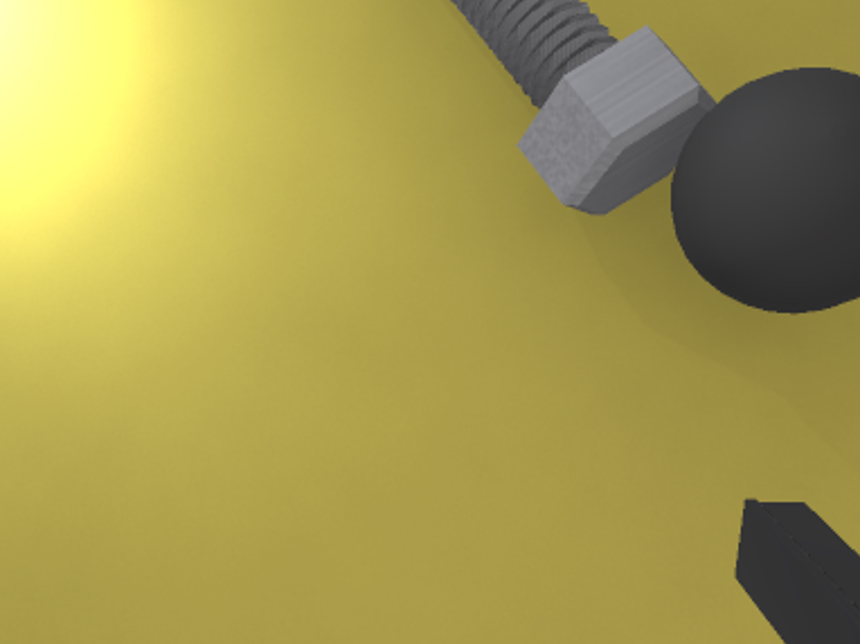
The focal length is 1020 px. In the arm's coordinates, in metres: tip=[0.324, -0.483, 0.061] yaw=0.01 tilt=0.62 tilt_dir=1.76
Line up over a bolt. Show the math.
Bolt: at (545, 34)
Spot straight below the gripper: (379, 589)
Gap right in the picture ≈ 0.035 m
Gap up in the picture ≈ 0.102 m
Picture right, in the arm's axes = (cos(yaw), sin(yaw)) = (cos(0.01), sin(0.01)) = (1.000, 0.010)
Picture up, in the arm's axes = (-sin(yaw), cos(yaw)) = (-0.010, 1.000)
Move = gap right × picture right + gap up × picture up = 0.035 × (1.000, 0.010) + 0.102 × (-0.010, 1.000) = (0.034, 0.102) m
New position = tip + move = (0.324, -0.483) + (0.034, 0.102) = (0.358, -0.381) m
Length of the move = √(0.034² + 0.102²) = 0.108 m
Lined up already (within 0.02 m)? 0.108 ≥ 0.02, so no
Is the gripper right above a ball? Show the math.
Ball: at (802, 190)
Spot straight below the gripper: (379, 589)
Gap right in the picture ≈ 0.072 m
Gap up in the picture ≈ 0.058 m
Picture right, in the arm's axes = (cos(yaw), sin(yaw)) = (cos(0.01), sin(0.01)) = (1.000, 0.010)
Picture up, in the arm's axes = (-sin(yaw), cos(yaw)) = (-0.010, 1.000)
Move = gap right × picture right + gap up × picture up = 0.072 × (1.000, 0.010) + 0.058 × (-0.010, 1.000) = (0.071, 0.059) m
New position = tip + move = (0.324, -0.483) + (0.071, 0.059) = (0.395, -0.424) m
Length of the move = √(0.071² + 0.059²) = 0.092 m
Lined up (within 0.02 m)? 0.092 ≥ 0.02, so no
